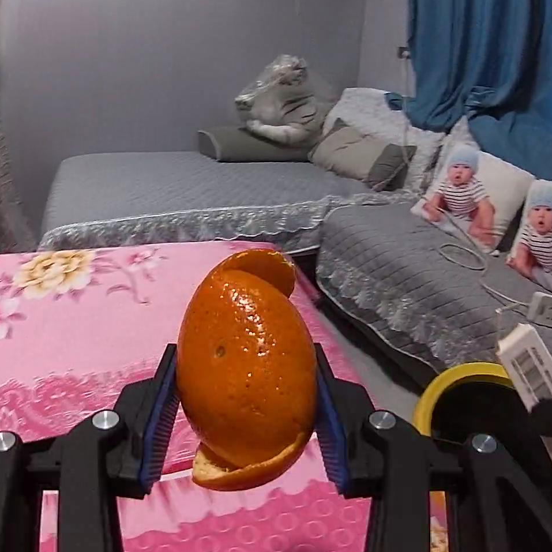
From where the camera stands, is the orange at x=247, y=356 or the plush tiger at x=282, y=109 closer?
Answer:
The orange.
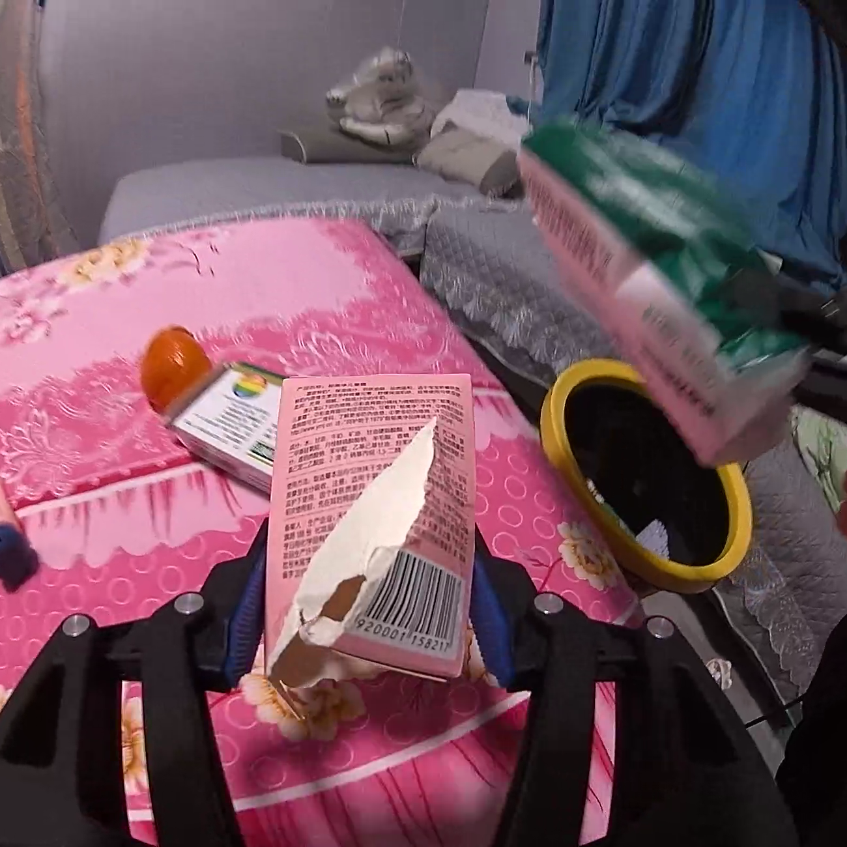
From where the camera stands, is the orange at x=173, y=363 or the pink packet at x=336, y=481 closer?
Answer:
The pink packet.
